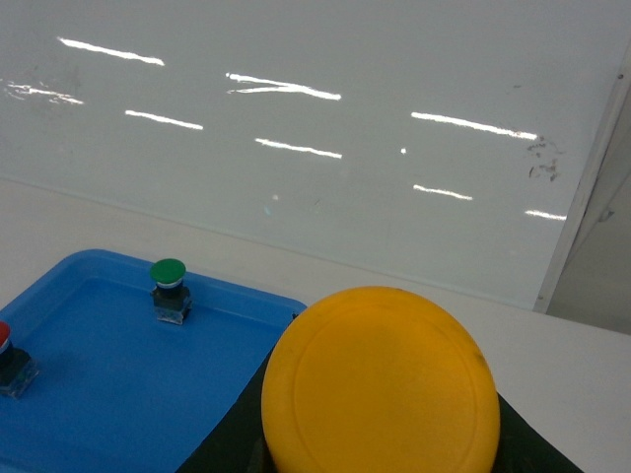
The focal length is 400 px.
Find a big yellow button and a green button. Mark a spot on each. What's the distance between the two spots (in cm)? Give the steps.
Big yellow button: pixel (380, 385), depth ~ 6.9 cm
Green button: pixel (169, 273), depth ~ 43.2 cm
Gap in the image plane ~ 17.7 cm
Depth gap = 43.2 - 6.9 = 36.3 cm
Total distance = sqrt(gap in the image plane**2 + depth gap**2) = sqrt(17.7**2 + 36.3**2) = 40.4 cm
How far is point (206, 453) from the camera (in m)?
0.060
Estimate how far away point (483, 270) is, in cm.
59.7
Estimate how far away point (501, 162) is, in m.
0.557
